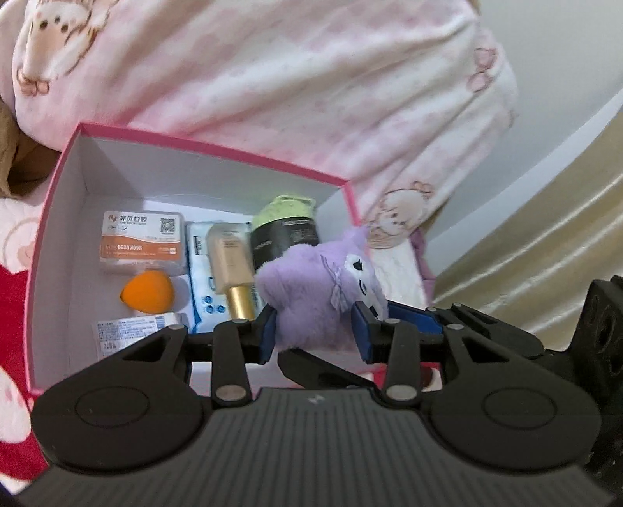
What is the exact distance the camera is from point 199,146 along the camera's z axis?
0.230 metres

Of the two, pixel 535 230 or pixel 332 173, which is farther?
pixel 535 230

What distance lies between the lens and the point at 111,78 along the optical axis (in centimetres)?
17.0

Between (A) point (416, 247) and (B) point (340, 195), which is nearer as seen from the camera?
(B) point (340, 195)

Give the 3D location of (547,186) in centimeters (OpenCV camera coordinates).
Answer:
(62.0, -15.2, 58.3)

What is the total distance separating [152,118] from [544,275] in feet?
2.695

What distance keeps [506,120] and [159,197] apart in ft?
1.598

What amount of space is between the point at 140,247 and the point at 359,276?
19.5 centimetres

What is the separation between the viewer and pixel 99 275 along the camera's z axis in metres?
0.223

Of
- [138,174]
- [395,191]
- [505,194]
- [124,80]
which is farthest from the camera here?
[505,194]

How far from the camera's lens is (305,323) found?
145 millimetres

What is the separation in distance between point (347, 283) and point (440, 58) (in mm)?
276

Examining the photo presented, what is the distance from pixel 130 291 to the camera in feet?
0.717

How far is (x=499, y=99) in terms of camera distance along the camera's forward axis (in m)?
0.311

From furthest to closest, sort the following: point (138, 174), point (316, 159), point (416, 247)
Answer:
point (416, 247) → point (316, 159) → point (138, 174)

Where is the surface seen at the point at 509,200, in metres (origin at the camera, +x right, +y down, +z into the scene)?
(0.626, -0.139, 0.780)

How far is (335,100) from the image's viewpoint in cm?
27.6

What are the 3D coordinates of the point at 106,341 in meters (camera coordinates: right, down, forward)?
(-0.177, 0.083, 0.190)

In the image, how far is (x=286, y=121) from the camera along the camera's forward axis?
11.06 inches

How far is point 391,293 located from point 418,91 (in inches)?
11.60

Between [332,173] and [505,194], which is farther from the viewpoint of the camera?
[505,194]

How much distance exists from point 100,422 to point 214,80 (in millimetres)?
264

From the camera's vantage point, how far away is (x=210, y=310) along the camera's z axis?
26.1 cm
